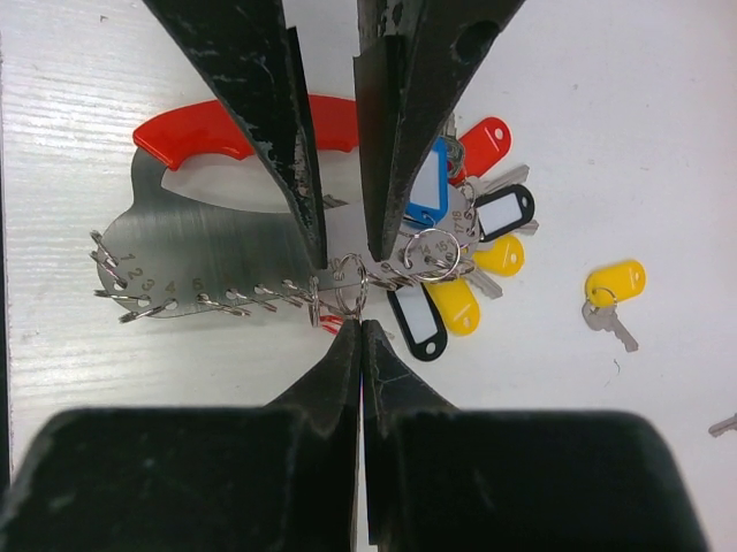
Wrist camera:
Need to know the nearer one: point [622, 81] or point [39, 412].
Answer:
point [39, 412]
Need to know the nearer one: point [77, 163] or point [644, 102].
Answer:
point [77, 163]
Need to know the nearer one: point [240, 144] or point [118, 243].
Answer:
point [118, 243]
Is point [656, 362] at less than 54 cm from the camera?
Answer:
yes
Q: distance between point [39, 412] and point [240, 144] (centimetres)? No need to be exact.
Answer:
~13 cm
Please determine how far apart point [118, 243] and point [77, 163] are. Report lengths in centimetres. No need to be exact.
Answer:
~5 cm
